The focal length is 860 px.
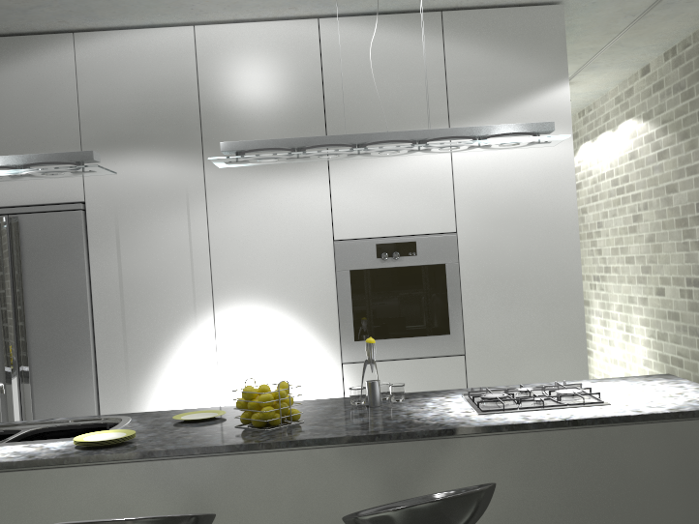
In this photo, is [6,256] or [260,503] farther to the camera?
[6,256]

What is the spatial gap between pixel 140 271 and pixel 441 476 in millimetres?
2523

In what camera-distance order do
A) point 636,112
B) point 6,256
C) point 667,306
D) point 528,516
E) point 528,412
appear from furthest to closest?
point 636,112, point 667,306, point 6,256, point 528,412, point 528,516

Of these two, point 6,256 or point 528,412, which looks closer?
point 528,412

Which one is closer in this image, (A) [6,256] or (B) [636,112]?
(A) [6,256]

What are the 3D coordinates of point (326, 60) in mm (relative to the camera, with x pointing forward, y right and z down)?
(4871, -127, -1140)

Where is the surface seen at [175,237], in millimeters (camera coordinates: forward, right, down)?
(4867, -974, -138)

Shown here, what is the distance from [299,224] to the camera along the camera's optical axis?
487 centimetres

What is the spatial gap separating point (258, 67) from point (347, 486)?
273 cm

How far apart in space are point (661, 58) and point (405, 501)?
4.81 m

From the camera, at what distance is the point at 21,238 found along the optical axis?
190 inches

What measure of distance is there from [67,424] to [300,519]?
1.33 meters

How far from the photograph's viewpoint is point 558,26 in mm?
4867

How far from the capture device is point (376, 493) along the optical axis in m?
2.95

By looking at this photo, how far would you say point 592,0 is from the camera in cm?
490

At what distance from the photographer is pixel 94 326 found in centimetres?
487

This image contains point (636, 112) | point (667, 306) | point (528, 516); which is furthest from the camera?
point (636, 112)

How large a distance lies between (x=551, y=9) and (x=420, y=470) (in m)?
3.03

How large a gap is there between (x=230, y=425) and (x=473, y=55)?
2.64 meters

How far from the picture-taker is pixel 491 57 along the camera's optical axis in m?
4.86

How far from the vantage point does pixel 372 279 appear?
486cm

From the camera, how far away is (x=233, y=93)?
4.87 meters

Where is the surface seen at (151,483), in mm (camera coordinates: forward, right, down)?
(2959, -676, 760)
